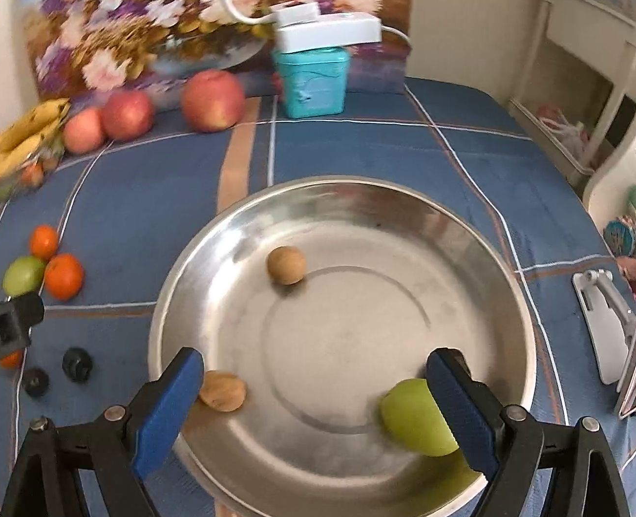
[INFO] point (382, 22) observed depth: 30.3 cm
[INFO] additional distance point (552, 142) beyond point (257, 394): 19.3 cm
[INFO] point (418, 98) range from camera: 38.0 cm
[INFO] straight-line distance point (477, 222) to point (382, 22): 29.7 cm
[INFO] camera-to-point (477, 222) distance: 23.0 cm
